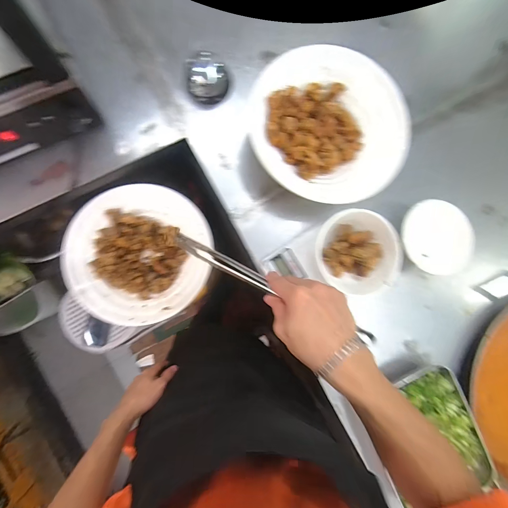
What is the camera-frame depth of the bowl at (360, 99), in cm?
53.0
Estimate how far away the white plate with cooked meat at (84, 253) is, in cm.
59.3
